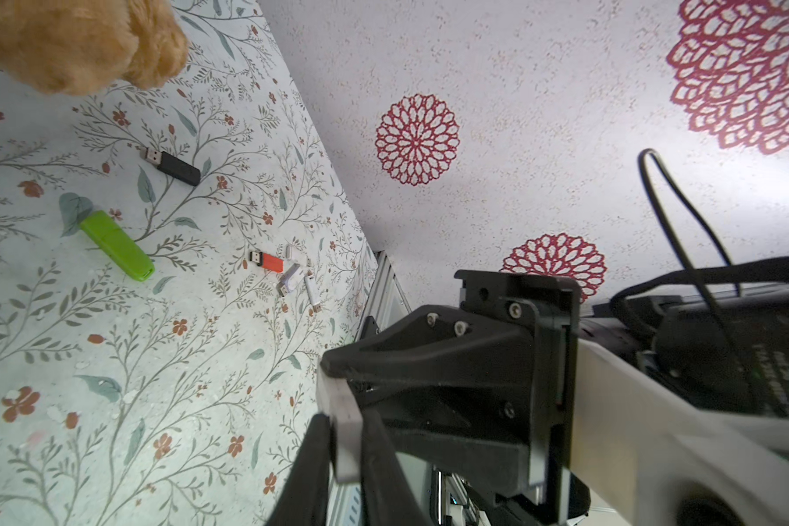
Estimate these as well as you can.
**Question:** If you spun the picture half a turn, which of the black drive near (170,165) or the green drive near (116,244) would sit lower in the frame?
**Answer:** The black drive.

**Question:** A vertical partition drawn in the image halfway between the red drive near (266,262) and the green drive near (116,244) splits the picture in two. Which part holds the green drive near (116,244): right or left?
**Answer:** Left.

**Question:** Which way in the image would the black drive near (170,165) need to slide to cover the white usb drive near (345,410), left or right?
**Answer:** Right.

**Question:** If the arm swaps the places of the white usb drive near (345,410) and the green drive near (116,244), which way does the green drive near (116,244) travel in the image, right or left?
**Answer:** Right.

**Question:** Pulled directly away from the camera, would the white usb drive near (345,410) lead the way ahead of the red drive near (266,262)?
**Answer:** No.

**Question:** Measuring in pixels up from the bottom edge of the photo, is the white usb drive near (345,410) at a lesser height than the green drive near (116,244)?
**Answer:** Yes.

